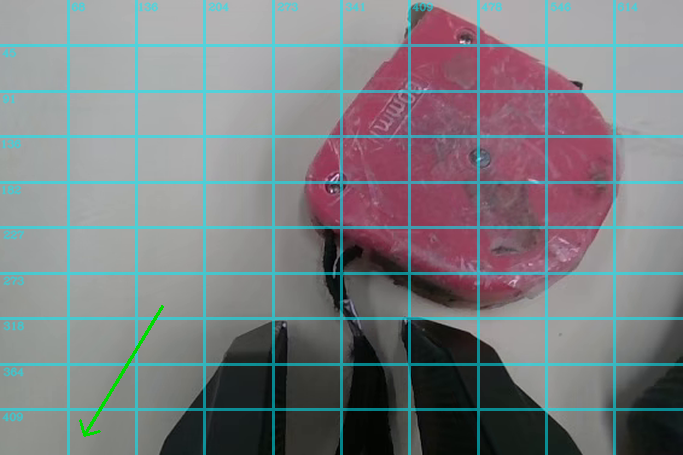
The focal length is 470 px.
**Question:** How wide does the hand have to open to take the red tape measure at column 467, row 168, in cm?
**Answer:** ~5.7 centimeters

